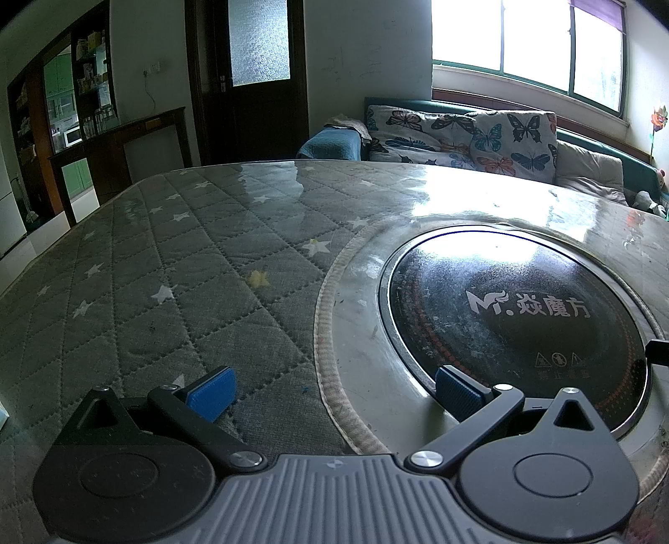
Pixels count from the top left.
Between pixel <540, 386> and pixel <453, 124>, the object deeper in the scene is pixel <453, 124>.
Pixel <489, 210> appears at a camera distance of 33.9 cm.
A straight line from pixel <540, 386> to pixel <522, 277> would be 11.5 cm long.
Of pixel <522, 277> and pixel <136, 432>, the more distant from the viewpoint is pixel <522, 277>.
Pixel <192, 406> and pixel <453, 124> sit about 181.4 cm from each other.
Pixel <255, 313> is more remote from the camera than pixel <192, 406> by 10.8 cm.
